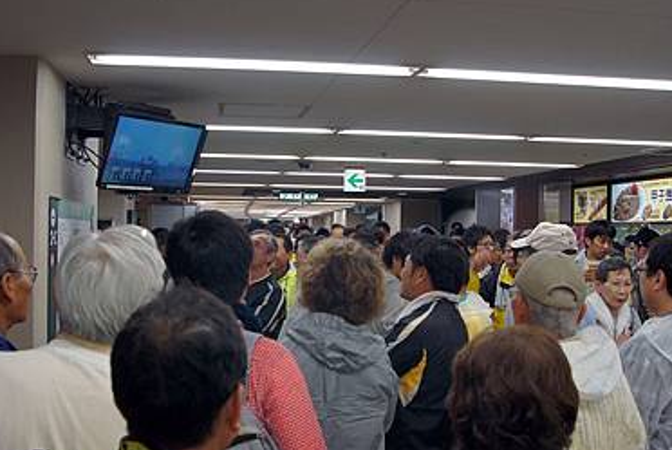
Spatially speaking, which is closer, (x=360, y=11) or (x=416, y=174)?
(x=360, y=11)

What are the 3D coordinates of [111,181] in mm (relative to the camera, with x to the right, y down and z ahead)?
(-1376, -265, 4627)

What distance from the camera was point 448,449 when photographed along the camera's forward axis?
8.66 ft

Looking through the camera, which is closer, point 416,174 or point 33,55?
point 33,55

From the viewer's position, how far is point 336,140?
7.89 m

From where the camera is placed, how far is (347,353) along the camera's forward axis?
2382 mm

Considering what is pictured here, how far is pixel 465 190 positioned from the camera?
14.6 meters

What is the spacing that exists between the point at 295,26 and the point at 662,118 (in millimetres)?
3992

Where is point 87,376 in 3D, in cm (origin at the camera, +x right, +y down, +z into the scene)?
(-50, 31, 152)

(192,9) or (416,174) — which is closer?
(192,9)

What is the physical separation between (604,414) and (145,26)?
260 cm

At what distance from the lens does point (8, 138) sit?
4.00 m

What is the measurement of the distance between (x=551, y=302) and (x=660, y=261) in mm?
717

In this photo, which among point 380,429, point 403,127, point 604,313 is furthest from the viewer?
point 403,127

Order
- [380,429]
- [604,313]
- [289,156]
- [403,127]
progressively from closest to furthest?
[380,429], [604,313], [403,127], [289,156]

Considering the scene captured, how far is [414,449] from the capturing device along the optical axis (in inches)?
104

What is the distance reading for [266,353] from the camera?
1806 millimetres

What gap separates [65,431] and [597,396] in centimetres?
127

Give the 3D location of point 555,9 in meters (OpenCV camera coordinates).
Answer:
(0.93, -0.91, 3.30)

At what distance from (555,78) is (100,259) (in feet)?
12.2

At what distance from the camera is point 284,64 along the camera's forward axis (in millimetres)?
4343

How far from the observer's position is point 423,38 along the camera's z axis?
12.4ft

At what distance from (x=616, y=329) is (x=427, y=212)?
1251 cm
